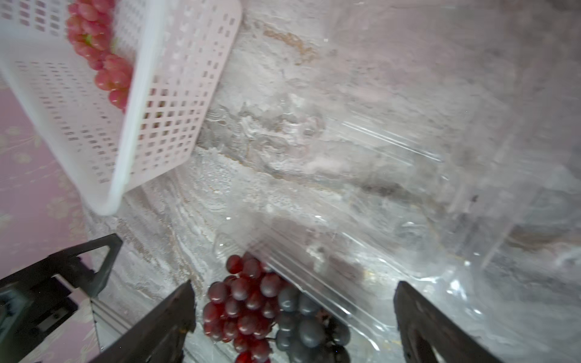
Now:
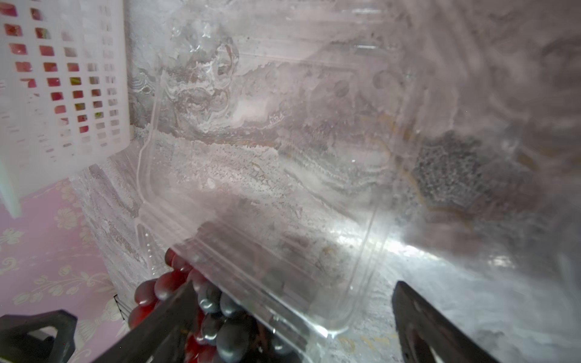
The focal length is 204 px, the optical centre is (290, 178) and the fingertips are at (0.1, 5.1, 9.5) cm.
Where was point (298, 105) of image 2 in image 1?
[366, 172]
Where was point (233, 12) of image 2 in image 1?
[328, 100]
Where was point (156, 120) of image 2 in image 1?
[225, 148]
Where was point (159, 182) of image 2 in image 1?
[210, 196]
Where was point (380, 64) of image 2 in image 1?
[428, 165]
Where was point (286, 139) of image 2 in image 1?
[350, 191]
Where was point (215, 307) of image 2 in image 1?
[293, 307]
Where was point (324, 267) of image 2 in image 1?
[361, 285]
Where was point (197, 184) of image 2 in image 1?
[254, 205]
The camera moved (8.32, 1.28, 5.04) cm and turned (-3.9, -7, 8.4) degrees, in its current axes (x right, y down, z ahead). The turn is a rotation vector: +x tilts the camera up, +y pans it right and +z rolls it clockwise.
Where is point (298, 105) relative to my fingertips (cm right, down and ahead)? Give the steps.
Match in image 1: (366, 172)
Lens distortion: small
With the camera's turn undone = (366, 172) rotated by (3.9, 7, -8.4) degrees = (394, 144)
Parallax in x = 394 - 298 = 96 px
Pixels from centre = 394 - 290 = 104 px
Depth = (focal length * move right - pixels from centre * move ahead) / parallax = (204 * 8.32 - 104 * 5.04) / 96 = (1697.28 - 524.16) / 96 = 1173.12 / 96 = 12.2 cm
Right of the camera: about 0.5 cm
Down from the camera: about -4.1 cm
Offset = (right, down, depth) - fingertips = (0.5, -4.1, 12.2) - (0.1, 5.1, 9.5) = (0.4, -9.2, 2.7) cm
Between the fingers? no
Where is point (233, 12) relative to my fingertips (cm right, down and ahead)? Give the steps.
Match in image 1: (328, 100)
Lens distortion: small
With the camera's turn undone = (328, 100) rotated by (3.9, 7, -8.4) degrees = (342, 74)
Parallax in x = 342 - 233 = 109 px
Pixels from centre = 342 - 290 = 52 px
Depth = (focal length * move right - pixels from centre * move ahead) / parallax = (204 * 8.32 - 52 * 5.04) / 109 = (1697.28 - 262.08) / 109 = 1435.2 / 109 = 13.2 cm
Right of the camera: about -3.7 cm
Down from the camera: about -10.0 cm
Offset = (right, down, depth) - fingertips = (-3.7, -10.0, 13.2) - (0.1, 5.1, 9.5) = (-3.8, -15.1, 3.7) cm
Between the fingers? no
